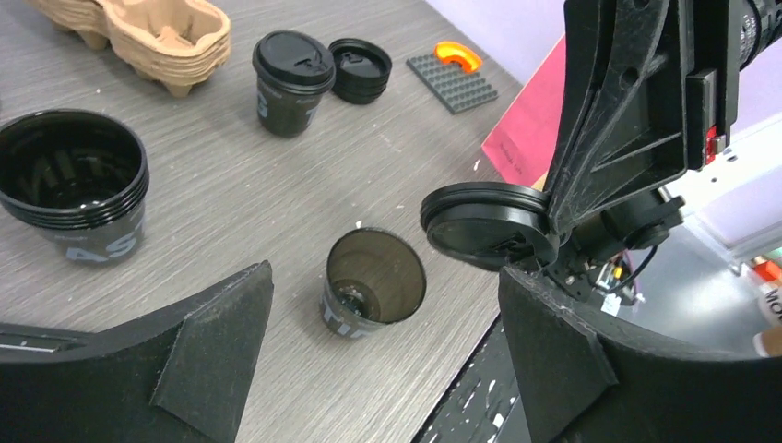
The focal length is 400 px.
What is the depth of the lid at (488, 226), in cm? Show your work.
Physical size ≈ 6.8 cm
Endpoints: (422, 226), (546, 226)
Apparent size = 546 − 422 = 124 px
Depth = focal length × physical size / apparent size = 400 × 6.8 / 124 = 21.9 cm
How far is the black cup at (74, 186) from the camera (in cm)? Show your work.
Physical size ≈ 11.4 cm
Endpoints: (74, 110), (74, 259)
Apparent size = 259 − 110 = 149 px
Depth = focal length × physical size / apparent size = 400 × 11.4 / 149 = 30.6 cm
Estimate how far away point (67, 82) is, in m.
0.424
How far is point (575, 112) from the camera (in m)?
0.207
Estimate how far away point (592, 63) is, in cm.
20.0
